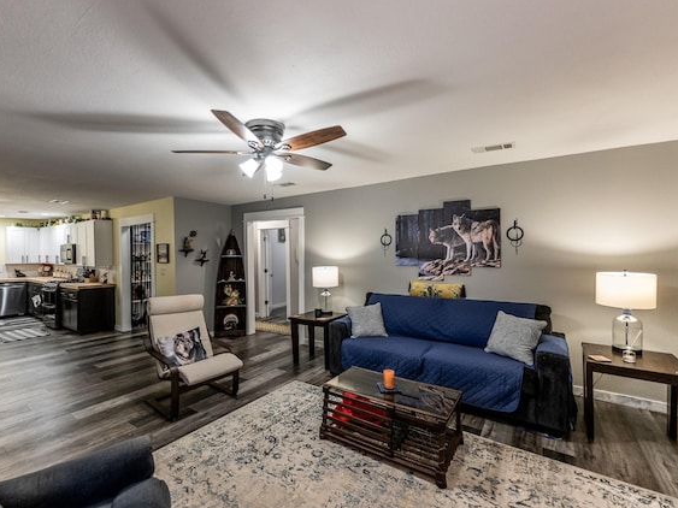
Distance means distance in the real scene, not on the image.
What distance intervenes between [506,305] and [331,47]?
120 inches

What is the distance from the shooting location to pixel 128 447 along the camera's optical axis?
1.38m

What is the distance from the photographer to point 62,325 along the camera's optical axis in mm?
6037

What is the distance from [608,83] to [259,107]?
6.77 feet

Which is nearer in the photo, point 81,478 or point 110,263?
point 81,478

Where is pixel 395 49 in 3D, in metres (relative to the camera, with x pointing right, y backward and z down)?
(0.27, -1.60, -0.98)

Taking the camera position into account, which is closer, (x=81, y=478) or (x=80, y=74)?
(x=81, y=478)

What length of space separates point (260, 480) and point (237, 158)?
2676 millimetres

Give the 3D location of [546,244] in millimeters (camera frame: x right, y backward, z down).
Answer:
(2143, -3557, -92)

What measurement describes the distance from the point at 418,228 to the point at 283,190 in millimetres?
2038

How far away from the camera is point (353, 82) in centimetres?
188

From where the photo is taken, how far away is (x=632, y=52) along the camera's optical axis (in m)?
1.68

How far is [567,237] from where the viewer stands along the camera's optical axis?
136 inches

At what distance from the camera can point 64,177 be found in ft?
12.2

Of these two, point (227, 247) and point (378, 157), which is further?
point (227, 247)

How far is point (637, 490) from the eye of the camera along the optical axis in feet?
6.90

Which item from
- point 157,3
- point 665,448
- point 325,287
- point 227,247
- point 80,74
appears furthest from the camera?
point 227,247

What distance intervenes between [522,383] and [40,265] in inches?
420

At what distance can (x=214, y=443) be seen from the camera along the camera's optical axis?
2469 mm

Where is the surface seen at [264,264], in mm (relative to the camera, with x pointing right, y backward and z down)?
(-1679, -7290, 231)

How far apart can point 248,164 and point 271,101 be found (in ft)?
1.61

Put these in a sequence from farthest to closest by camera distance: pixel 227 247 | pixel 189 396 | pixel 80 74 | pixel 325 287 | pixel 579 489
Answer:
1. pixel 227 247
2. pixel 325 287
3. pixel 189 396
4. pixel 579 489
5. pixel 80 74

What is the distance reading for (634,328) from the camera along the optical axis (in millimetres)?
3040
